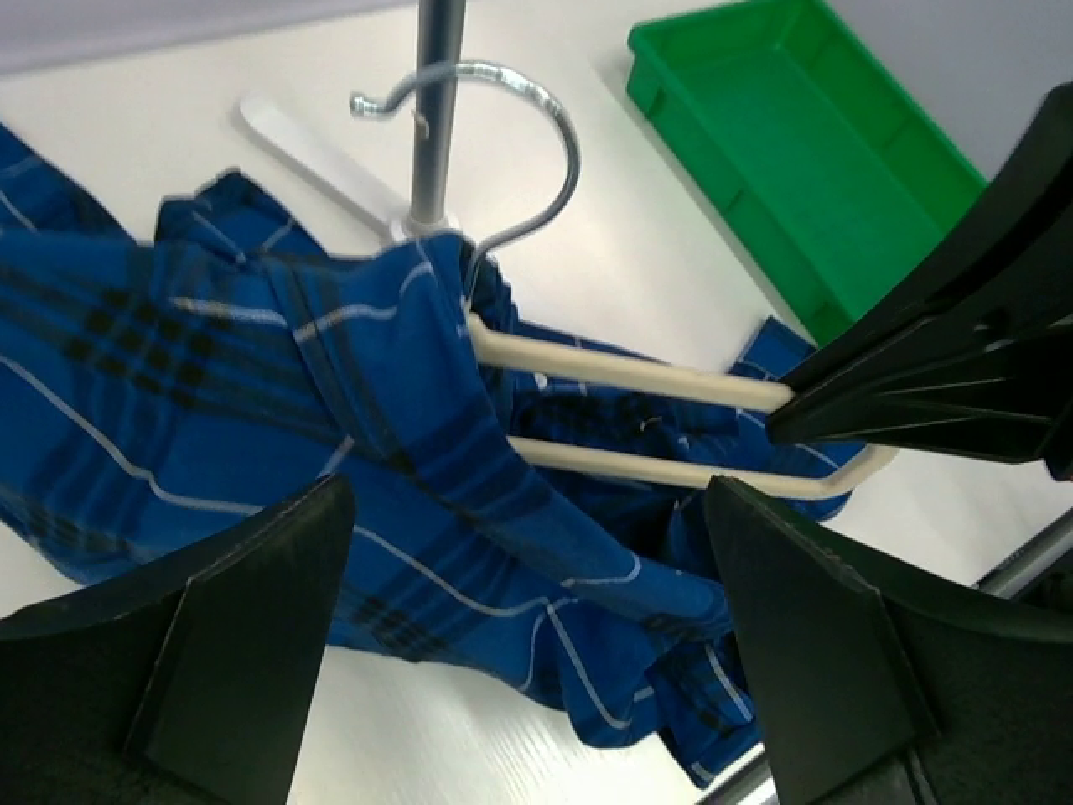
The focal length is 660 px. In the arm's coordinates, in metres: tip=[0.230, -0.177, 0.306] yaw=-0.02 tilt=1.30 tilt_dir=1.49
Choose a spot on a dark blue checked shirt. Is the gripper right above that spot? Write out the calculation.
Dark blue checked shirt: at (490, 566)
Spot straight below the gripper: (467, 583)
Error right in the image ≈ 0.008 m
Error up in the image ≈ 0.006 m
Image right, in the arm's axes = (cos(yaw), sin(yaw)) = (cos(-0.02), sin(-0.02)) = (1.000, -0.020)
Image up, in the arm's axes = (-sin(yaw), cos(yaw)) = (0.020, 1.000)
Move = error right × image right + error up × image up = 0.008 × (1.000, -0.020) + 0.006 × (0.020, 1.000) = (0.008, 0.006) m
Target = tip + move = (0.230, -0.177) + (0.008, 0.006) = (0.238, -0.171) m
Length of the move = √(0.008² + 0.006²) = 0.010 m
Lined up (within 0.02 m)? 0.010 < 0.02, so yes
